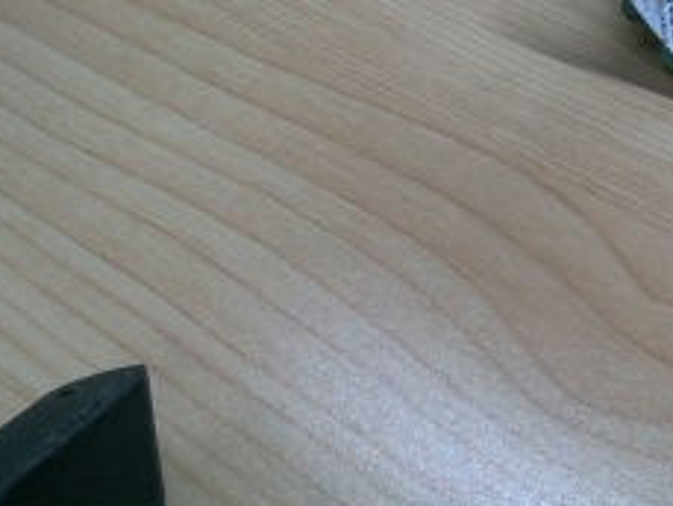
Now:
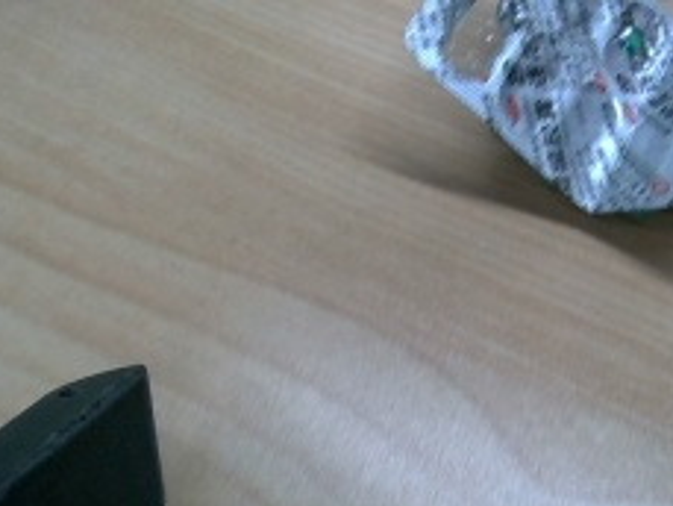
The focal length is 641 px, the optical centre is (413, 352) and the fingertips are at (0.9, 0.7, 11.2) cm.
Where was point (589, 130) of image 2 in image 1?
out of view
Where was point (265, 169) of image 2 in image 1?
[415, 36]
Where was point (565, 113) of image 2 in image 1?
out of view
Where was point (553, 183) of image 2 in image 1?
out of view
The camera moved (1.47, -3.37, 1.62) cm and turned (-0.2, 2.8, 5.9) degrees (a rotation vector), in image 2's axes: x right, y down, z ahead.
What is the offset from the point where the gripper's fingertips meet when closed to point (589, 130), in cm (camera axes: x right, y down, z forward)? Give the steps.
In image 1: out of view, so can't triangulate
Depth ≈ 11.8 cm
Right of the camera = (x − centre x) × depth / focal length = (589 − 413) × 11.8 / 641 = 3.2 cm
Down from the camera = (y − centre y) × depth / focal length = (130 − 352) × 11.8 / 641 = -4.1 cm
Offset = (right, down, depth) − fingertips = (3.2, -4.1, 11.8) − (0.9, 0.7, 11.2) = (2.3, -4.8, 0.6) cm
Is that point where the fingertips would close? no
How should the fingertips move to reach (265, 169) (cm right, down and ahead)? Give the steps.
In image 1: (415, 36)
Lens distortion: small
Corrected for the turn = (415, 36) rotated by (0.2, -2.8, -5.9) degrees = (351, 36)
Disparity in y = 36 − 169 = -133 px
Pixels from centre = 36 − 352 = -316 px
Depth = (focal length × move down − pixels from centre × move ahead) / disparity = (641 × (-3.37) − (-316) × 1.62) / (-133) = (-2160.17 − (-511.92)) / (-133) = -1648.25 / (-133) = 12.4 cm
Right of the camera = (x − centre x) × depth / focal length = (265 − 413) × 12.4 / 641 = -2.9 cm
Down from the camera = (y − centre y) × depth / focal length = (169 − 352) × 12.4 / 641 = -3.5 cm
Offset = (right, down, depth) − fingertips = (-2.9, -3.5, 12.4) − (0.9, 0.7, 11.2) = (-3.8, -4.2, 1.2) cm
Is that point where the fingertips would close? no
